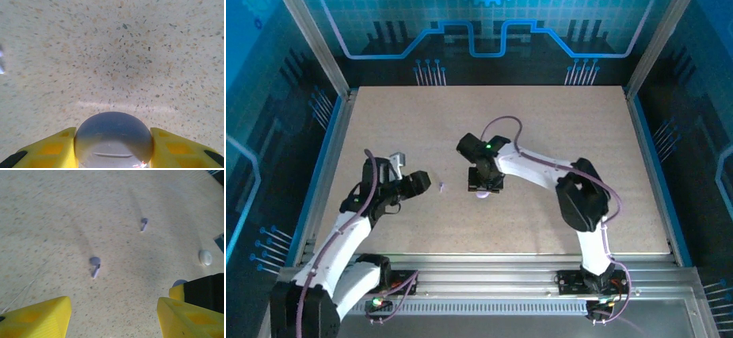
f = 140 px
Prompt: Distance from camera: which is greater, the round lilac charging case seen at 114,138 or the point at 25,19?
Response: point at 25,19

Prompt: Distance from camera: which is greater, the point at 160,13 or the point at 50,33?
Response: point at 50,33

Prompt: Could you work out the distance between the round lilac charging case seen at 114,138 and the point at 10,28? Use metres. Leave out the unit.
Response: 0.151

Prompt: what depth is the point at 10,28 at
Use metres. Leave out the unit.
Response: 0.138

Prompt: Please compute the straight-line distance between the point at 50,33 and the point at 25,19. Use metres. Leave out the unit.
Response: 0.028

